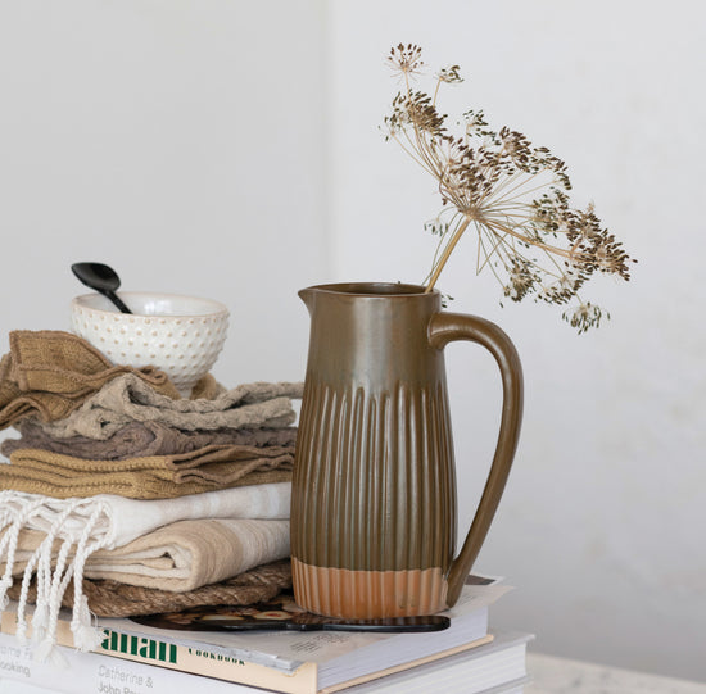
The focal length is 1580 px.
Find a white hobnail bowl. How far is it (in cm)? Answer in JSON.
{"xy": [155, 332], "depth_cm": 126.6}
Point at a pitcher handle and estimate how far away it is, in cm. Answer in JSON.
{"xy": [506, 435], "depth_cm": 113.8}
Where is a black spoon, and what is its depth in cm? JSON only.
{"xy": [100, 281], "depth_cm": 134.1}
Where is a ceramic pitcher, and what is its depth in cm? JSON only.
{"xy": [387, 453], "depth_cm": 114.3}
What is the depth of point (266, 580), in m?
1.216
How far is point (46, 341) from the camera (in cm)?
125.1
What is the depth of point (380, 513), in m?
1.140
